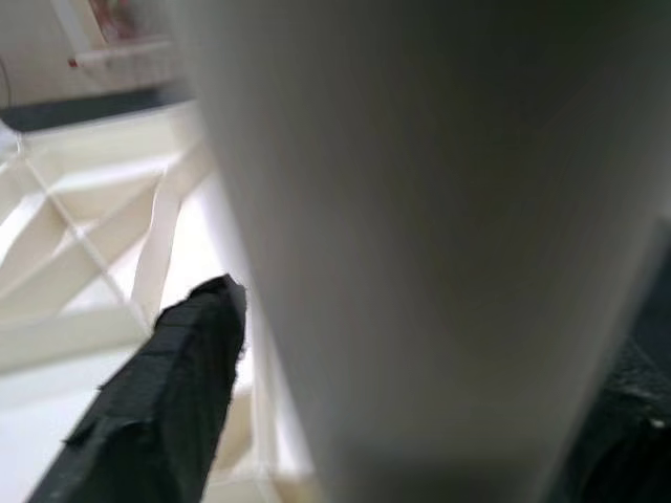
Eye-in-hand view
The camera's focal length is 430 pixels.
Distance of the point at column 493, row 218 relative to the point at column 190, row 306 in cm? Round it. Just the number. 6
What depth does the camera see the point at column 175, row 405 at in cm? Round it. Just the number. 6
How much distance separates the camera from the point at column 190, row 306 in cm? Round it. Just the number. 8
